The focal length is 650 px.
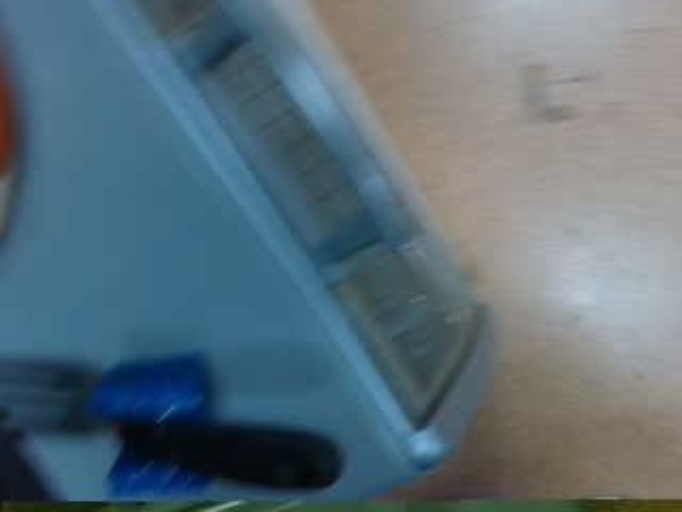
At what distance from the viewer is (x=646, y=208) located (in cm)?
48.6

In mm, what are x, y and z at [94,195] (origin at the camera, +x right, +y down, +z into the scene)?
(-117, -27, 297)

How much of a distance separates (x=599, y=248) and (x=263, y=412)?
1.017 feet

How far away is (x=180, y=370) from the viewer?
28.4cm

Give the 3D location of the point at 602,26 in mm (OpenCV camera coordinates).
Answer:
(180, -164, 472)

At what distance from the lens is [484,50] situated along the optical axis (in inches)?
19.28

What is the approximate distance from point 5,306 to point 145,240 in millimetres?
85

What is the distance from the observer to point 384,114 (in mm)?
512

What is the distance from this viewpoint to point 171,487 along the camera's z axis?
0.270m

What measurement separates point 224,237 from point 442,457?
0.141 metres

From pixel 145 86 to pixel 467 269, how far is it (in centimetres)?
31.1

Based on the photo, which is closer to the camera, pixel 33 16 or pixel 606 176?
pixel 33 16

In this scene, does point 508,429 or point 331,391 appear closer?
point 331,391

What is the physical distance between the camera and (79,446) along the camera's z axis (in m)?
0.328

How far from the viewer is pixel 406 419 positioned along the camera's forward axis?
29.7cm

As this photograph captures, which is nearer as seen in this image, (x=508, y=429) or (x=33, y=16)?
(x=33, y=16)

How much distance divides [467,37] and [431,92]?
0.047m

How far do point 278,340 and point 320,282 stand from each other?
0.108ft

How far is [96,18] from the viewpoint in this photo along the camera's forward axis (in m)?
0.280

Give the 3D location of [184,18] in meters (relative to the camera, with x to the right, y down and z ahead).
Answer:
(-0.076, -0.107, 0.298)

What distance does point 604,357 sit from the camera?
20.13 inches
